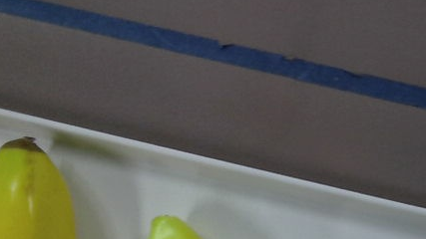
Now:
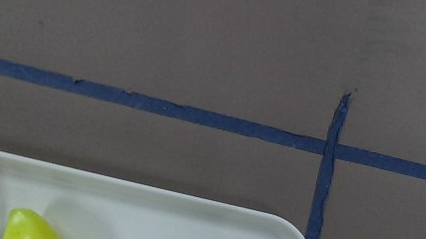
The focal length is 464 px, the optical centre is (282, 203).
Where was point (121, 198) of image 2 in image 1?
[283, 200]
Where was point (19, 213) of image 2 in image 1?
[163, 222]
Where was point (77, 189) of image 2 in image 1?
[228, 188]
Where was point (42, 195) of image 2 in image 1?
[185, 196]
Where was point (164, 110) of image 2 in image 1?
[335, 81]
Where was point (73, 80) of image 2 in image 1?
[219, 45]
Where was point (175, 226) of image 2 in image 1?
[353, 237]
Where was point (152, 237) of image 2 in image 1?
out of view
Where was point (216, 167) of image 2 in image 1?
[406, 158]
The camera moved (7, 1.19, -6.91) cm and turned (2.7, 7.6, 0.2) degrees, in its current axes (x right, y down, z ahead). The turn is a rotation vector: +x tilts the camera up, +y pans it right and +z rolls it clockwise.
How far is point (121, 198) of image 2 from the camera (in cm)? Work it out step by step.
Same point in image 1: (283, 200)
Lens distortion: small
With the camera's turn undone = (283, 200) rotated by (-2.7, -7.6, -0.2) degrees = (221, 222)
Parallax in x = 221 - 121 = 100 px
Pixels from centre = 221 - 282 = -61 px
Depth = (focal length × move right - pixels from centre × move ahead) / parallax = (464 × 7 - (-61) × (-6.91)) / 100 = (3248 - 421.51) / 100 = 2826.49 / 100 = 28.3 cm
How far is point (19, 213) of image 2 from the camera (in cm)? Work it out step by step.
Same point in image 1: (163, 222)
Lens distortion: small
With the camera's turn undone = (163, 222) rotated by (-2.7, -7.6, -0.2) degrees = (94, 246)
Parallax in x = 94 - 19 = 75 px
Pixels from centre = 94 - 282 = -188 px
Depth = (focal length × move right - pixels from centre × move ahead) / parallax = (464 × 7 - (-188) × (-6.91)) / 75 = (3248 - 1299.08) / 75 = 1948.92 / 75 = 26.0 cm
